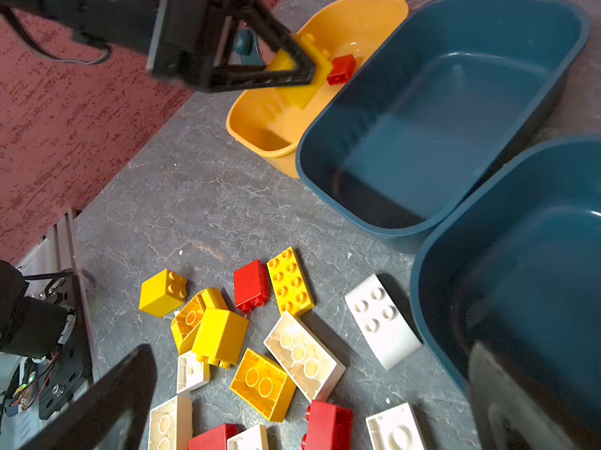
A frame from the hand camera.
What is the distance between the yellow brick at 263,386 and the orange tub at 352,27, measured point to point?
Just about 17.0 inches.
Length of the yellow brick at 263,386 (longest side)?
Estimated 2.1 inches.
